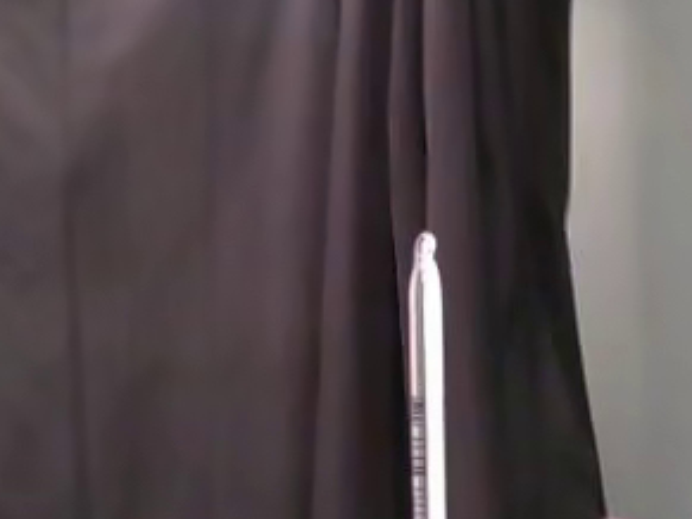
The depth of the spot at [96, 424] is 1.26 metres.
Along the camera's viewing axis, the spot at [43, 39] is 1.30 metres out.
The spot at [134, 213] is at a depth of 1.27 metres.
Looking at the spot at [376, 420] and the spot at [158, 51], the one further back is the spot at [158, 51].
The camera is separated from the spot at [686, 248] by 1.13 metres.
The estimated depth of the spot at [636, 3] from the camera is 1.23 metres.
